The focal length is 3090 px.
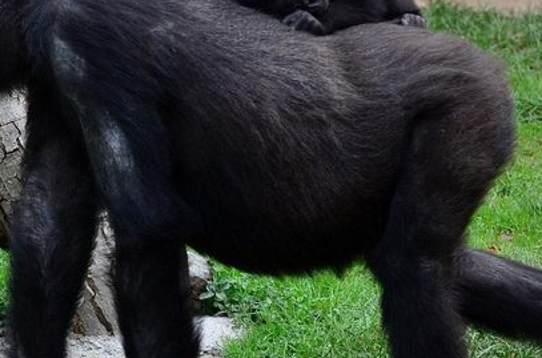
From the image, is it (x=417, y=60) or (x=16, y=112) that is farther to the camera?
(x=16, y=112)

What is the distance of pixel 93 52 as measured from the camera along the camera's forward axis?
8146 mm

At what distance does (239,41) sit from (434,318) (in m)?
0.96

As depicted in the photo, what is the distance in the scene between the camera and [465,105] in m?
8.48

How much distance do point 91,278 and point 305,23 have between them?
2577mm

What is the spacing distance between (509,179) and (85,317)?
438 centimetres

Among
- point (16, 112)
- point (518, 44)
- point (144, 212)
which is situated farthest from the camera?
point (518, 44)

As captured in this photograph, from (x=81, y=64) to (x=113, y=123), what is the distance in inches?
6.9

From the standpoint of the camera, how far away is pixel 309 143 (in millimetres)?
8499

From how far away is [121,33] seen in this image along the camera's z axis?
26.9 ft

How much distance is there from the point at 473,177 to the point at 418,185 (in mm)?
151

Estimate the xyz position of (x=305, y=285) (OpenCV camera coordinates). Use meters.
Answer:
(0.14, 0.43, 12.38)

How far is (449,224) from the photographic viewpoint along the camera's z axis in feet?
27.6

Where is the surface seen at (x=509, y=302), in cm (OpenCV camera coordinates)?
(74, 39, 963)

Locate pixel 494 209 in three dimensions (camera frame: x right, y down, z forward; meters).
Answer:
(1.04, 0.14, 14.39)

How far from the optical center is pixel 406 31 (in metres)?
8.98

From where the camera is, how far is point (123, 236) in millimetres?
8313

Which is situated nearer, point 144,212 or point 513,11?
point 144,212

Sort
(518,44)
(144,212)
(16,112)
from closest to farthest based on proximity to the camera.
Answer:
(144,212) → (16,112) → (518,44)

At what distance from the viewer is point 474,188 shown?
8.45m

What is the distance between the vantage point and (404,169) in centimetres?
855

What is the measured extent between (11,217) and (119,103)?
216 centimetres

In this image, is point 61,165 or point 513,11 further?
point 513,11
